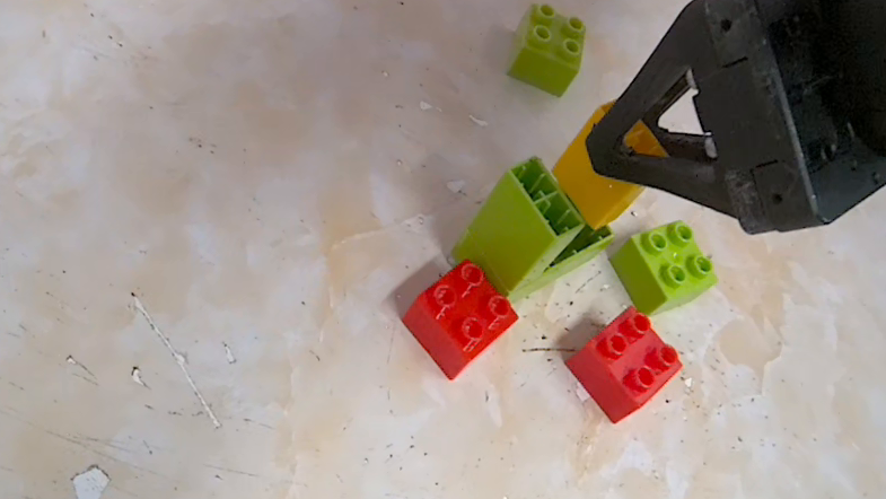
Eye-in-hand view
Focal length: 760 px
If a pointer moved straight across the picture from left to right, would it pass the lime green brick at 525,226 before the narrow lime-green brick at 660,263? Answer: Yes.
If this photo were mirrored by mistake, on which side of the lime green brick at 525,226 would the narrow lime-green brick at 660,263 appear, left or right? Answer: Left.
